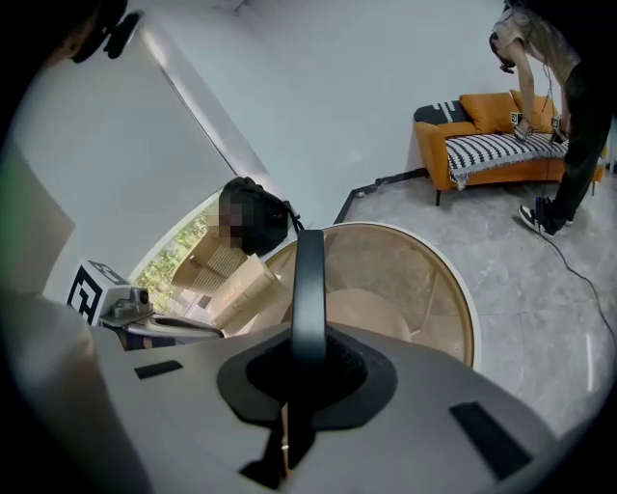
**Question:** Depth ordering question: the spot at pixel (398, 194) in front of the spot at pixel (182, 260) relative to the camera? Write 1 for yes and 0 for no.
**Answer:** 0

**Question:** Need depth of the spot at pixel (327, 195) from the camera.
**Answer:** 4.0 feet

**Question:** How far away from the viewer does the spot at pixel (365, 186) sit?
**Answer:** 5.1 feet

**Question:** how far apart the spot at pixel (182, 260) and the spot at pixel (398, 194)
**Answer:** 5.5 feet

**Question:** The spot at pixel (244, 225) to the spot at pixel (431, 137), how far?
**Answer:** 3.8 feet

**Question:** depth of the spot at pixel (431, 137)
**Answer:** 2.0 feet

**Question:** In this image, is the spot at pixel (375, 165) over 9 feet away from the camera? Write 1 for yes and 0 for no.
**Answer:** 0

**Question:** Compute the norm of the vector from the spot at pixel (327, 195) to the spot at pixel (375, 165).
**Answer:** 2.4 feet

